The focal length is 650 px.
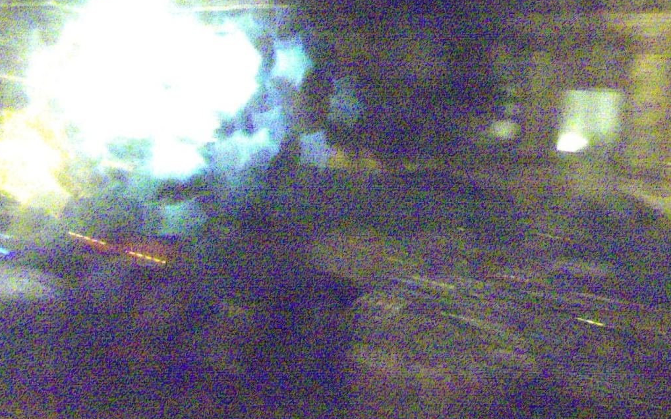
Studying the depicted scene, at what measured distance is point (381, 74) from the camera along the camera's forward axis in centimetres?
923

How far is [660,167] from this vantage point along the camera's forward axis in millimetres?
10192

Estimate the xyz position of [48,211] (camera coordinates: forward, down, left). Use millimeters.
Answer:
(3311, 3, 1354)

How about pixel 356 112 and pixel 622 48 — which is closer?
pixel 356 112

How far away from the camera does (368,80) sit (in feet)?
29.3

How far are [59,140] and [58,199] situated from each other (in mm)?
450

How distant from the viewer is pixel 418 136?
9306mm

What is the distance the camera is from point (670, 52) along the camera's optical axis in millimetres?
10072

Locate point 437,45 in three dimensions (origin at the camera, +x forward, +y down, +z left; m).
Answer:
(8.97, -2.22, -1.45)

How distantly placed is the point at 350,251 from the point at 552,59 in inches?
210

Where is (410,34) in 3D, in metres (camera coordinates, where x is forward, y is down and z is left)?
(9.30, -2.46, -1.11)

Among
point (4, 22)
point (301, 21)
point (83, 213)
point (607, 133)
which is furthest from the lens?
point (4, 22)

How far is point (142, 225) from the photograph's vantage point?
3.24 metres

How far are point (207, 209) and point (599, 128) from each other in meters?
9.26

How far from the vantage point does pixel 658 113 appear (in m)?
10.2

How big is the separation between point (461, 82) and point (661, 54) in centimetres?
383

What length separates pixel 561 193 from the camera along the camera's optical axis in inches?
316

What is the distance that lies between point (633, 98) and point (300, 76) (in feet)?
18.4

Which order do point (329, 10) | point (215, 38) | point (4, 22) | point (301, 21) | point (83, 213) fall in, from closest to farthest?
point (83, 213) < point (301, 21) < point (329, 10) < point (215, 38) < point (4, 22)

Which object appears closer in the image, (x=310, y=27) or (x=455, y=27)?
(x=455, y=27)

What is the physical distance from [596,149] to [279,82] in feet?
18.7

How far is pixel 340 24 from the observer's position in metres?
10.4

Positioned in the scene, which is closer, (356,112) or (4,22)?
(356,112)
